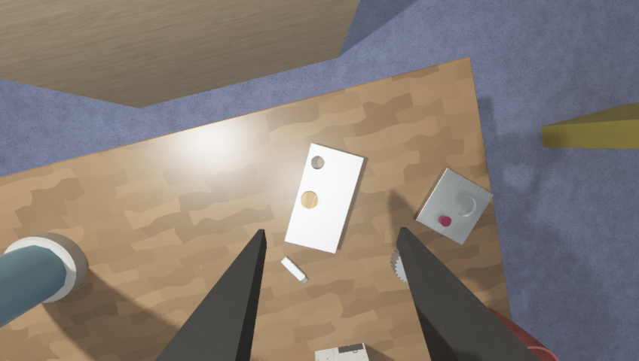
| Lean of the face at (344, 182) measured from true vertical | 90° |
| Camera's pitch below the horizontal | 81° |
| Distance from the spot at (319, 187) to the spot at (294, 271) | 12.6 cm |
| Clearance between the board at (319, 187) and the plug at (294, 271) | 2.7 cm |
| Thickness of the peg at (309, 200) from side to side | 2.2 cm |
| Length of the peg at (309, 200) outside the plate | 0.9 cm |
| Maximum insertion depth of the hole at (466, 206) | 0.5 cm |
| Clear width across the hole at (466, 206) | 2.9 cm |
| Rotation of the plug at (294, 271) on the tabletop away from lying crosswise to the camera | 48° |
